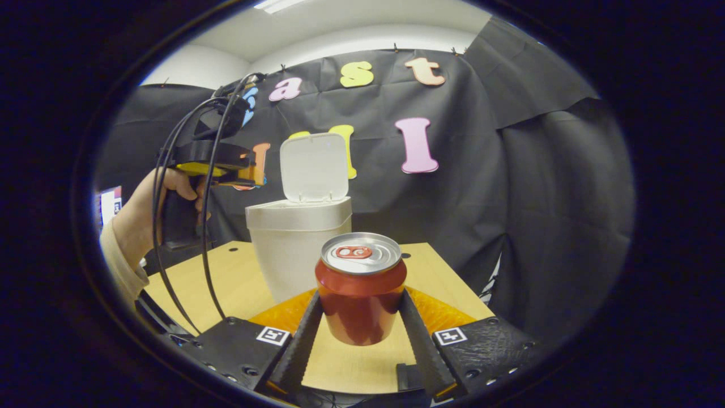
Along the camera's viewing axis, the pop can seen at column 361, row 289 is 9.4 centimeters out.
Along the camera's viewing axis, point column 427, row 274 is 53.7 centimeters out.
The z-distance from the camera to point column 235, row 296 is 37.9 centimeters.
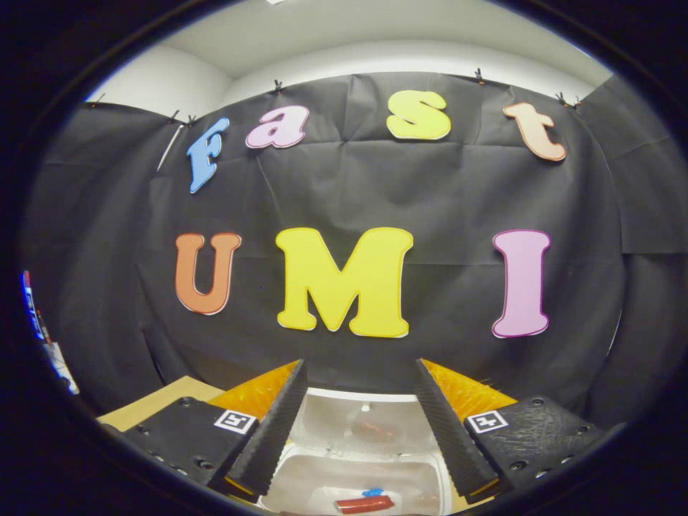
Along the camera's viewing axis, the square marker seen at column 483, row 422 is 5.2 centimeters out.
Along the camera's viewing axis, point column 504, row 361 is 43.5 centimeters out.
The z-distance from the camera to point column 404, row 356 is 51.6 centimeters.
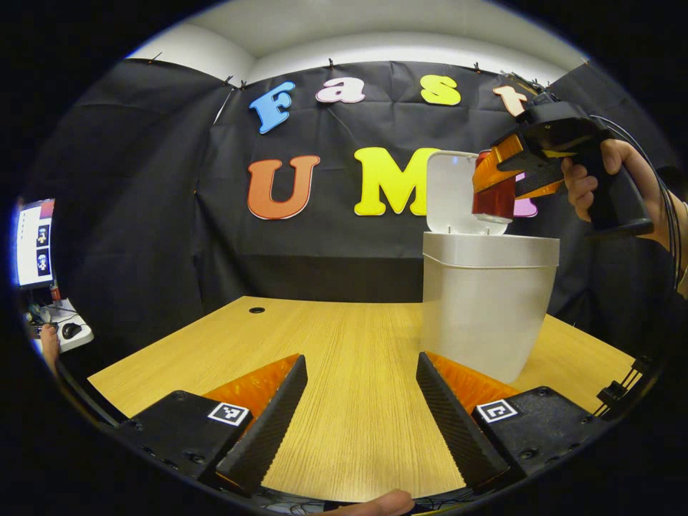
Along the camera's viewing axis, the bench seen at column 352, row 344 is 46.8 centimeters out.
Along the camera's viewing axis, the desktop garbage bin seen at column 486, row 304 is 23.7 centimeters out.
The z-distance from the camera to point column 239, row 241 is 79.8 centimeters.
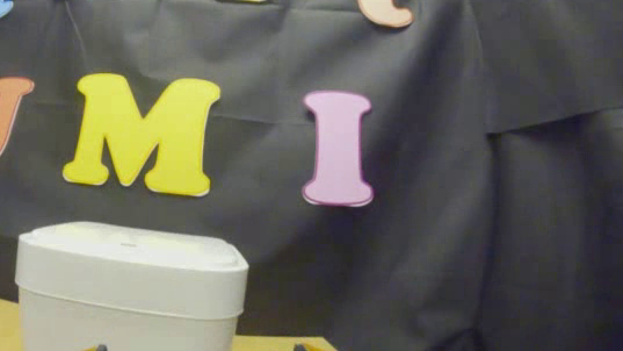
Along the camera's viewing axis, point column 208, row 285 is 26.2 centimeters out.
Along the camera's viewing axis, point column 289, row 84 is 88.6 centimeters out.
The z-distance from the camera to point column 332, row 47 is 91.7 centimeters.
